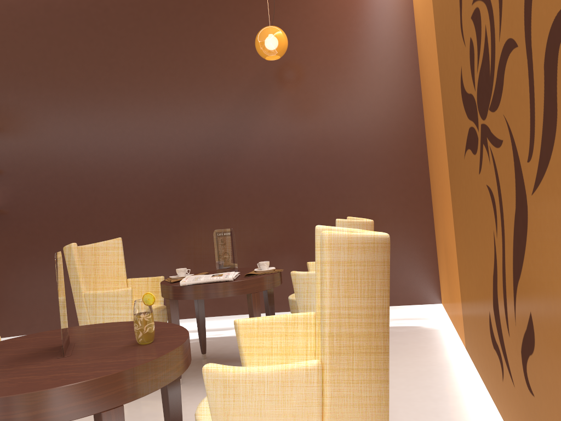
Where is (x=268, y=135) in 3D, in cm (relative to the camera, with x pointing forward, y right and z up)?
(496, -12, 76)

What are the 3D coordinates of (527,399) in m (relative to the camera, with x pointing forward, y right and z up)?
(1.63, 0.83, -0.63)

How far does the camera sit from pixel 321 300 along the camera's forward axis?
4.21 feet

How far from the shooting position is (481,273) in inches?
90.1

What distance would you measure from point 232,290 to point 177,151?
2.38 meters

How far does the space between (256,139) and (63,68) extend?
2.15 meters

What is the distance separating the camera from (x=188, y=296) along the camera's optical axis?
314cm

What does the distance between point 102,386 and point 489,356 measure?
1778 millimetres

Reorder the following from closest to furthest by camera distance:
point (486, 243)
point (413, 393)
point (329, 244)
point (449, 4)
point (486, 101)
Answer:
1. point (329, 244)
2. point (486, 101)
3. point (486, 243)
4. point (449, 4)
5. point (413, 393)

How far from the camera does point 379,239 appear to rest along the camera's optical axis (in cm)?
138

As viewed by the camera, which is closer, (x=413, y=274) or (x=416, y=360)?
(x=416, y=360)

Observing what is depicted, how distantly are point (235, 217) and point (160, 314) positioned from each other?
5.49 ft

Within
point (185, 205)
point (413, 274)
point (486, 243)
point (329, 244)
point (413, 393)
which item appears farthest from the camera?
point (185, 205)

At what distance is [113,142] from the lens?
5.08 m

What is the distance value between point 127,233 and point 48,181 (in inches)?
38.2

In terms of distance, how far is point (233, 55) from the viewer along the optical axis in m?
5.01

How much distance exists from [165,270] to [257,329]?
3.35 m

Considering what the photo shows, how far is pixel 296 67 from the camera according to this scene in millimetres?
4907

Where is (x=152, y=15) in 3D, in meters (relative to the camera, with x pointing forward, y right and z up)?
(5.09, -1.34, 2.05)

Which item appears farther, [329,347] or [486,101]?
[486,101]

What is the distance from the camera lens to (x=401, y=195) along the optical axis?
4.71 metres

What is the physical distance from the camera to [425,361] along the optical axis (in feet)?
10.8

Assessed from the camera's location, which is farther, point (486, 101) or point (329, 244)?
point (486, 101)
